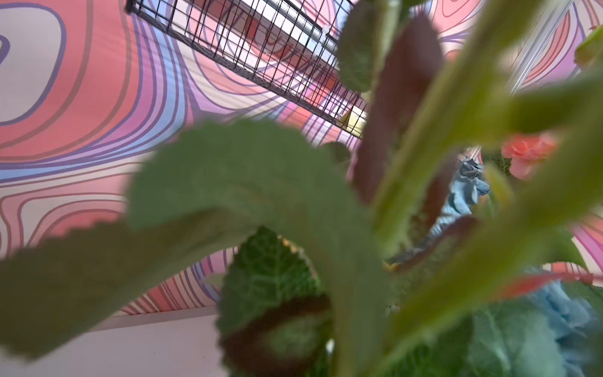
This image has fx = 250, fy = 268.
Checking the spot at <135, 10> against the spot at <194, 71>, the farther from the camera turns out to be the spot at <194, 71>.
In this image, the depth of the spot at <326, 62> is roughly 36 cm.
The spot at <314, 342> is at a depth of 6 cm.
Along the camera's viewing axis, the spot at <206, 57> is 33 cm out.
Measured from the camera, the spot at <171, 67> is 32 cm away.
From where the picture was taken, the spot at <312, 125> is about 44 cm away.
The estimated distance from the spot at <312, 125> to the spot at <171, 67> is 22 cm.
